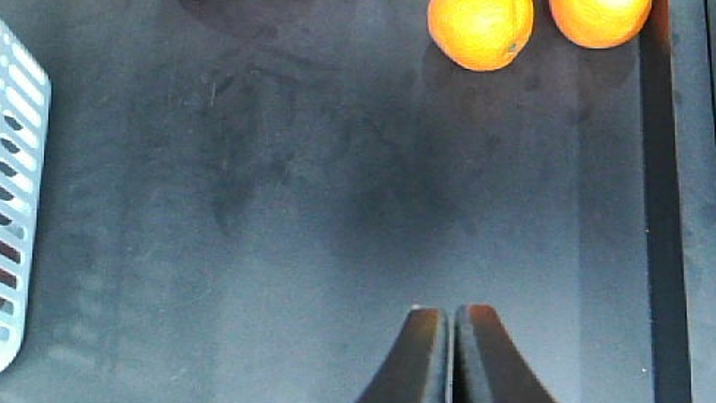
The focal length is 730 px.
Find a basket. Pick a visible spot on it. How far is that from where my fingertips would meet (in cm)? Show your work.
Where the fingertips would meet: at (455, 363), depth ≈ 12.0 cm
Basket: at (15, 84), depth ≈ 47.5 cm
Forward = object depth - fingertip depth = 47.5 - 12.0 = 35.5 cm
Right of the fingertips ≈ -28.4 cm
Down from the fingertips ≈ -9.2 cm
Straight-line distance = sqrt(forward^2 + right^2 + down^2) = sqrt(35.5^2 + (-28.4)^2 + (-9.2)^2) = 46.4 cm
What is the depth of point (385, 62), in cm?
54.9
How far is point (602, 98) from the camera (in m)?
0.54
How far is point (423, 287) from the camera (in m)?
0.48
